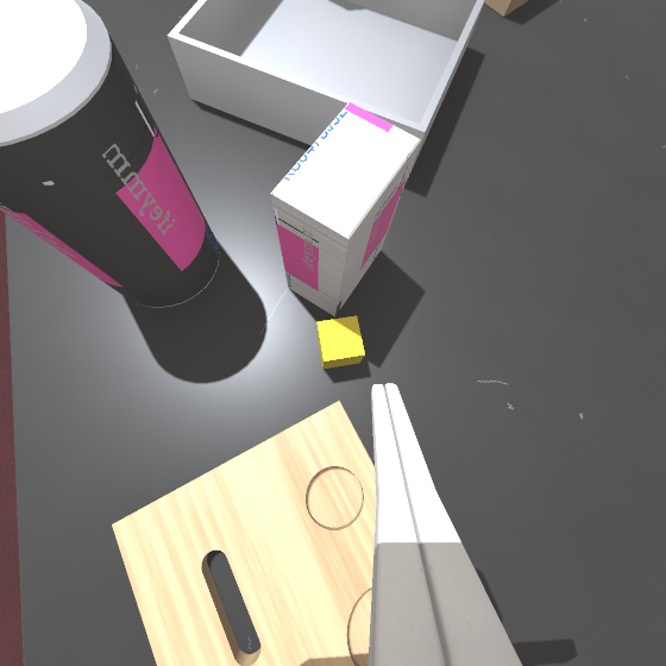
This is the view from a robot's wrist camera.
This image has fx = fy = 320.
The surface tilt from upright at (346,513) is 89°.
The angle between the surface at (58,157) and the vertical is 0°.
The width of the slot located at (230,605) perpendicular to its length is 1.2 cm.
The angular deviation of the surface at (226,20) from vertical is 0°.
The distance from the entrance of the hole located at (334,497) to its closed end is 0.5 cm.
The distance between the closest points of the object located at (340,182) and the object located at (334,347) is 0.8 cm.
